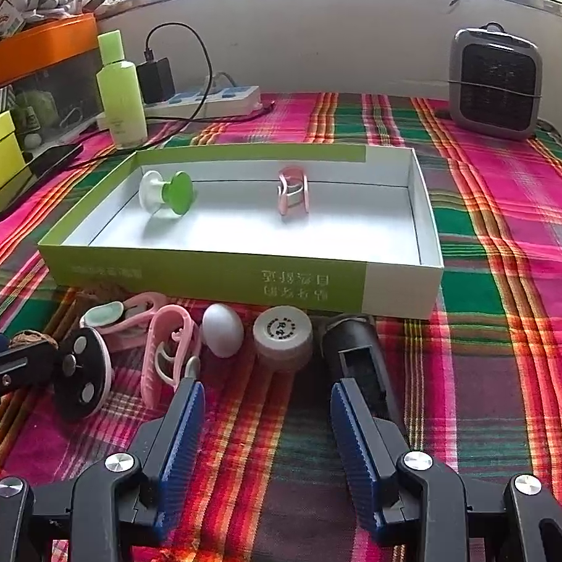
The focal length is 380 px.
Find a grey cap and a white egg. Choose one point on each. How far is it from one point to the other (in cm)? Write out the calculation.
Grey cap: at (283, 337), depth ≈ 16.9 cm
White egg: at (222, 329), depth ≈ 17.4 cm
Gap in the image plane ≈ 2.8 cm
Depth gap = 17.4 − 16.9 = 0.5 cm
Total distance = √(gap in the image plane² + depth gap²) = √(2.8² + 0.5²) = 2.8 cm
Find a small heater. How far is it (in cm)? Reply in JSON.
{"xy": [496, 87], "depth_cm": 33.4}
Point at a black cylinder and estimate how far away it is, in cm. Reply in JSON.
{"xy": [354, 356], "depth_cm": 15.1}
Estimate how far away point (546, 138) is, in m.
0.389
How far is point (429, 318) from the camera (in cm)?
18.8
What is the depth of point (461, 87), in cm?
35.7
